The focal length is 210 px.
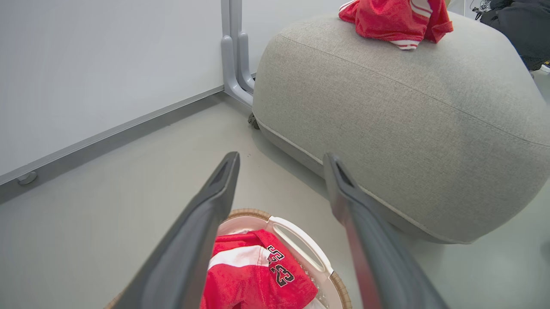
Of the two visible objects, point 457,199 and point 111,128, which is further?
point 111,128

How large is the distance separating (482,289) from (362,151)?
1.453ft

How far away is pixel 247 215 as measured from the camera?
35.7 centimetres

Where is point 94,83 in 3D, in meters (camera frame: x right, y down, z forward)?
(-0.433, -0.189, 0.477)

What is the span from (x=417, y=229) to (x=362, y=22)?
1.359 feet

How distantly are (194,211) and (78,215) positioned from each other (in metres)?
0.59

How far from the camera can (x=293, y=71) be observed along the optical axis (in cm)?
43.5

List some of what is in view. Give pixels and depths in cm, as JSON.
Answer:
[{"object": "grey post", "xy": [234, 56], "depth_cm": 74.0}, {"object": "lettered garment", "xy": [253, 275], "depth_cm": 29.8}, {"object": "grey seat", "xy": [386, 107], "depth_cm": 35.2}]

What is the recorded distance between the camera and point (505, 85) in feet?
1.05

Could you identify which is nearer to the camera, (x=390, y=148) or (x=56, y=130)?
(x=390, y=148)

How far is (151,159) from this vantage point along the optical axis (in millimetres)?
602

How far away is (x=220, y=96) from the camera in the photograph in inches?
33.87

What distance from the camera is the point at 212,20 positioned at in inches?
23.70

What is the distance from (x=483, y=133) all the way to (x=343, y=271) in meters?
0.36

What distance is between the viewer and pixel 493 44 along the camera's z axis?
431 mm

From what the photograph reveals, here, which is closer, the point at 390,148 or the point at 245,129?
the point at 390,148

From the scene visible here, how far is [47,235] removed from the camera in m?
0.43

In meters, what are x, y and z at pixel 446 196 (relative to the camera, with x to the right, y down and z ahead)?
(0.289, 0.058, 0.342)
